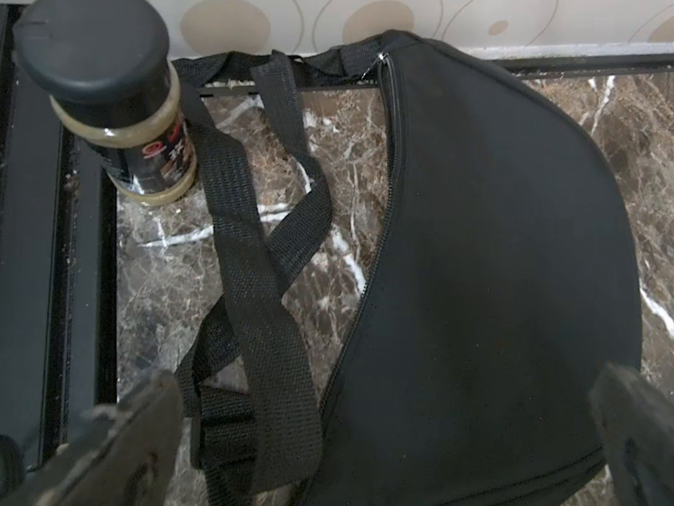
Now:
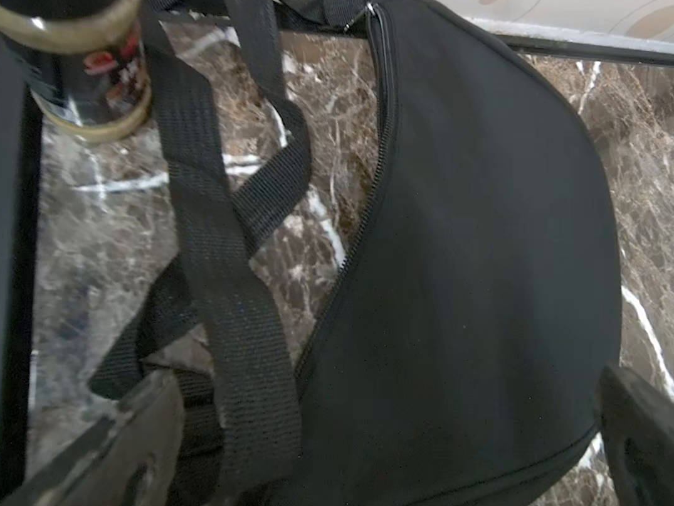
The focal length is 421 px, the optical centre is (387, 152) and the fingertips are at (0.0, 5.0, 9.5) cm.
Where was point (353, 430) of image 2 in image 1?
[377, 440]
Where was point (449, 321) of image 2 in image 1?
[462, 339]
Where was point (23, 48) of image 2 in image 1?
[98, 146]
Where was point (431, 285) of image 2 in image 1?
[443, 307]
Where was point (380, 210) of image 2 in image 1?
[392, 242]
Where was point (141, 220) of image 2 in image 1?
[194, 266]
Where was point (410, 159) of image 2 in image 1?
[419, 193]
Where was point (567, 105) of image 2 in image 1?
[574, 125]
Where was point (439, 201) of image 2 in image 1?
[448, 229]
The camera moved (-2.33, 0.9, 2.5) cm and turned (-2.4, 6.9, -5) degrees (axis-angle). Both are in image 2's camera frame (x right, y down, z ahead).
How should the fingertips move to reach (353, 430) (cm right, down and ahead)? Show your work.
Match in image 1: (377, 440)
Lens distortion: small
Corrected for the turn = (377, 440) rotated by (2.4, -6.9, 5) degrees = (303, 414)
Parallax in x = 303 - 353 = -50 px
Pixels from centre = 303 - 387 = -84 px
Depth = (focal length * move right - pixels from centre * move ahead) / parallax = (421 * (-2.33) - (-84) * 2.5) / (-50) = (-980.93 - (-210)) / (-50) = -770.93 / (-50) = 15.4 cm
Right of the camera ~ -1.3 cm
Down from the camera ~ 9.5 cm
Offset = (right, down, depth) - fingertips = (-1.3, 9.5, 15.4) - (0.0, 5.0, 9.5) = (-1.3, 4.5, 5.9) cm
Would closing now pinch that exact spot? no
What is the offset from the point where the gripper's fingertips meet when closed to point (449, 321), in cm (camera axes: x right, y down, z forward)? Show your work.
Match in image 1: (462, 339)
Lens distortion: small
Corrected for the turn = (462, 339) rotated by (2.4, -6.9, 5) degrees = (394, 320)
Parallax in x = 394 - 449 = -55 px
Pixels from centre = 394 - 387 = 7 px
Depth = (focal length * move right - pixels from centre * move ahead) / parallax = (421 * (-2.33) - 7 * 2.5) / (-55) = (-980.93 - 17.5) / (-55) = -998.43 / (-55) = 18.2 cm
Right of the camera ~ 2.6 cm
Down from the camera ~ 6.8 cm
Offset = (right, down, depth) - fingertips = (2.6, 6.8, 18.2) - (0.0, 5.0, 9.5) = (2.6, 1.8, 8.7) cm
Would closing now pinch that exact spot? no
